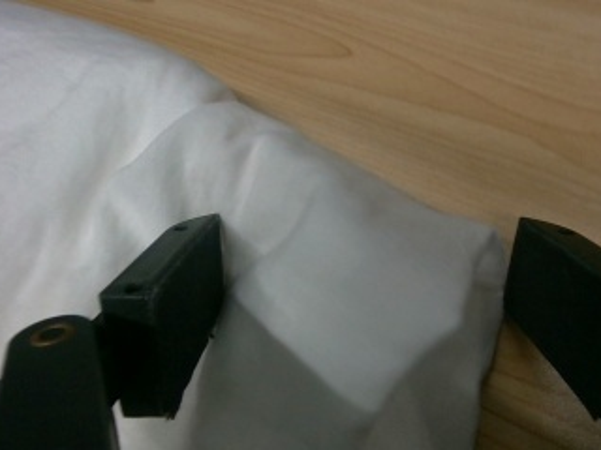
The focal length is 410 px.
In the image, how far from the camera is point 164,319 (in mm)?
70

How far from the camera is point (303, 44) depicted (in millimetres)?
156

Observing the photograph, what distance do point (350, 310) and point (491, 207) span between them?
0.056m

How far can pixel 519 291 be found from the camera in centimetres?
8.4

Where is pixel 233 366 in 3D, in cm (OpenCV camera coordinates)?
(-1.5, 3.1, 9.1)

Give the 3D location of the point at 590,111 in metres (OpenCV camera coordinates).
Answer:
(0.090, -0.035, 0.120)

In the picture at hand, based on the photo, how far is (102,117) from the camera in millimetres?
145

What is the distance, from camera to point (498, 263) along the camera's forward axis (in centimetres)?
9.2

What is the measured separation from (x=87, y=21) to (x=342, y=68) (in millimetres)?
122

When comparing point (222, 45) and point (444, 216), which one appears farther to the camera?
point (222, 45)

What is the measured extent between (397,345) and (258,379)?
31 mm

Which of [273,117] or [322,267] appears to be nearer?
[322,267]

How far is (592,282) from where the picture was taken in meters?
0.065

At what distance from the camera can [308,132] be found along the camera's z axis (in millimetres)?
138

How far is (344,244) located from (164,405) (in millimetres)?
49

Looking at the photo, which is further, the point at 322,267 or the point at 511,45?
the point at 511,45

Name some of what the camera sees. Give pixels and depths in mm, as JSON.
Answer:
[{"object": "cloth", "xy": [42, 141], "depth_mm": 148}]

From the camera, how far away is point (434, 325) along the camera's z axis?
8.4 cm
